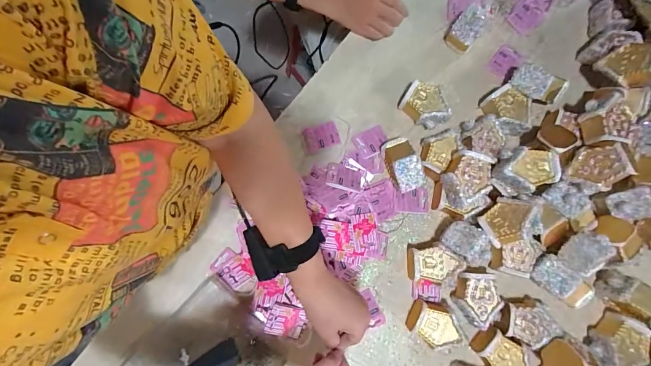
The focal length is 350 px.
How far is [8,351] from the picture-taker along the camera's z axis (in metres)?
0.234

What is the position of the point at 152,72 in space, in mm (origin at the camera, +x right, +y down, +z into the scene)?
(-115, -73, 229)

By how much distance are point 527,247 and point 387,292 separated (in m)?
0.229

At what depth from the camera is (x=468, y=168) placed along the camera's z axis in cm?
51.7

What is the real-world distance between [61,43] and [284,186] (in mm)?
222

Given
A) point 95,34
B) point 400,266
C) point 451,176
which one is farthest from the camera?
point 400,266

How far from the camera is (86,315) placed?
0.944 feet

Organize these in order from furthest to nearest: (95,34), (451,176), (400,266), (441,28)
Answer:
(441,28) > (400,266) > (451,176) > (95,34)

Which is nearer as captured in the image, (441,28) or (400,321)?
(400,321)

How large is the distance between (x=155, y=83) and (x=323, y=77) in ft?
1.422

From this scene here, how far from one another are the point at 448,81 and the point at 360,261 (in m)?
0.368

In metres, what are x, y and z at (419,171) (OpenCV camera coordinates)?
(0.149, -0.019, 0.549)

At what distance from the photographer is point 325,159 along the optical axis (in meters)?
0.604

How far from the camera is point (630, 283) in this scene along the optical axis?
52.7 centimetres

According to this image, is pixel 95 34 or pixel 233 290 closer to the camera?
pixel 95 34

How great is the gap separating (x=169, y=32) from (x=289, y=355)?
48.1cm

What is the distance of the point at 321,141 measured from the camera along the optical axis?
608mm

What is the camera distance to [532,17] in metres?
0.644

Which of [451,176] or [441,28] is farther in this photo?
[441,28]

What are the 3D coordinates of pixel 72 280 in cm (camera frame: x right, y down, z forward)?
(-18.2, 7.0, 25.0)

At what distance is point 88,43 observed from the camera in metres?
0.191

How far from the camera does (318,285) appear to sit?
39.6cm

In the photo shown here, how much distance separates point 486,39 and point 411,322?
518mm
